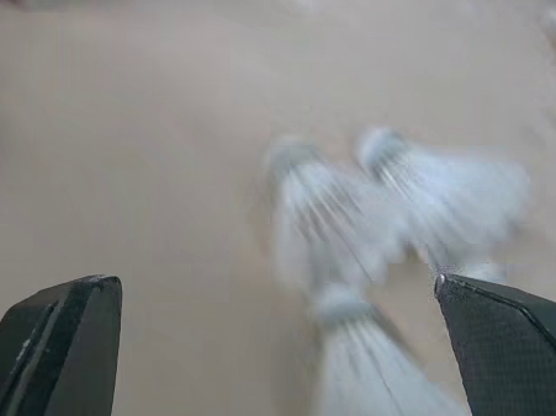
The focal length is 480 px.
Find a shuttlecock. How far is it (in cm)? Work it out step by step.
Pixel: (331, 209)
Edges: (274, 215), (400, 205)
Span in the image = √((400 - 274)² + (215 - 205)²) = 126 px
Real span ≈ 6.2 cm
Distance from the camera = focal length × real span / span in the image = 480 × 6.2 / 126 = 23.6 cm
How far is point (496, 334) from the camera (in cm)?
8.2
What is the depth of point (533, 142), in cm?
29.0
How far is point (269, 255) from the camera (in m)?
0.217
